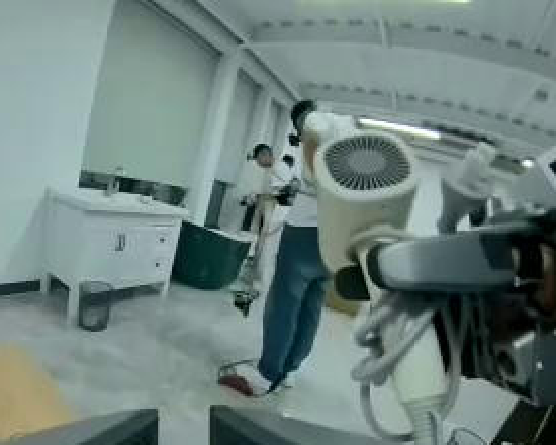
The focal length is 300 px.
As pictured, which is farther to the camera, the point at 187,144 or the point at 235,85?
the point at 235,85

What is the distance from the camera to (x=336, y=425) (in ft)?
4.795

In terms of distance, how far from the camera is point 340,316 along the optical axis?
3.362 metres

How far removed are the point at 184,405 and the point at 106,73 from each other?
238.0 centimetres

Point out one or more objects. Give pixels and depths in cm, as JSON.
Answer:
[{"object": "dryer", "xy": [368, 193], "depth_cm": 20.2}]

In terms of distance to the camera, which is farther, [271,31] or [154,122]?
[271,31]

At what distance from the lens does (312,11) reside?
274.8cm

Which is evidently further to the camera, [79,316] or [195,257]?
[195,257]

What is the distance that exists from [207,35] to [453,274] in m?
3.427

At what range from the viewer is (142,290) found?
2.361 m

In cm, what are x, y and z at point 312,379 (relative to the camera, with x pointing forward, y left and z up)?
(186.3, -26.2, -99.5)

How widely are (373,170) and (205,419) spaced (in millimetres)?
1384

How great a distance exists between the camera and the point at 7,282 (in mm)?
1466

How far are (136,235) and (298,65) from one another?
10.519 ft

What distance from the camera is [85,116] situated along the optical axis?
182.3 centimetres

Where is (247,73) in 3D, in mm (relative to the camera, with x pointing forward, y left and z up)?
(3759, 308, 1880)

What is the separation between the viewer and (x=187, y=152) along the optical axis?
3154 millimetres

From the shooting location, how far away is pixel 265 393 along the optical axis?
1529 mm
